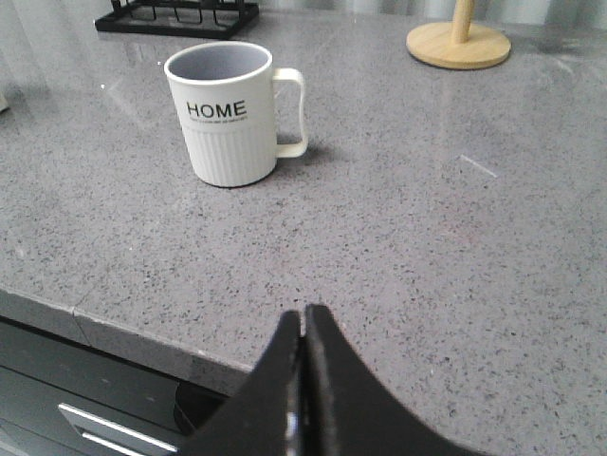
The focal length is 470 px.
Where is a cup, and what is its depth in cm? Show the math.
Pixel: (222, 68)
Endpoints: (224, 42), (263, 176)
Size in pixels = sqrt((263 - 224)^2 + (176 - 42)^2) = 140 px
True size ≈ 11.5 cm
Depth = focal length * true size / size in pixels = 470 * 11.5 / 140 = 38.6 cm
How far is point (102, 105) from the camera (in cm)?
52.3
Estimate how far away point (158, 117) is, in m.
0.497
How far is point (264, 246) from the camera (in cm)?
33.9
